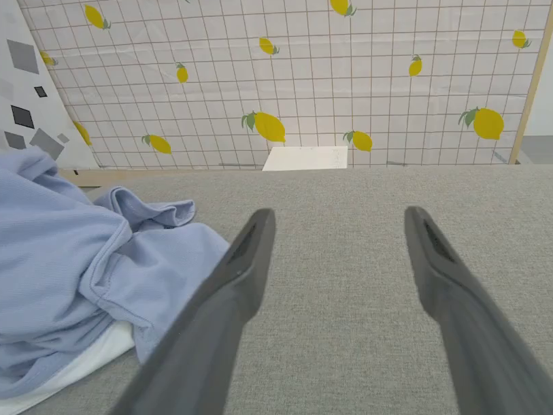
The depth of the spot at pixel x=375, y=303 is 243 mm.
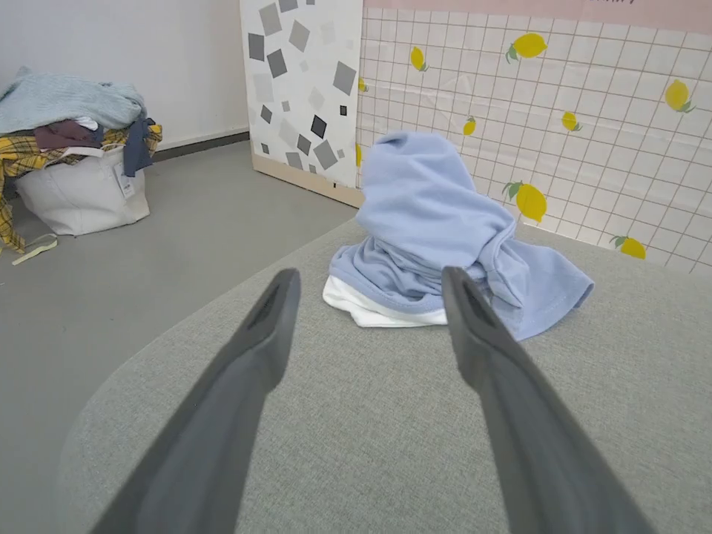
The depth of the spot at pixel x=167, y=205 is 1358 mm.
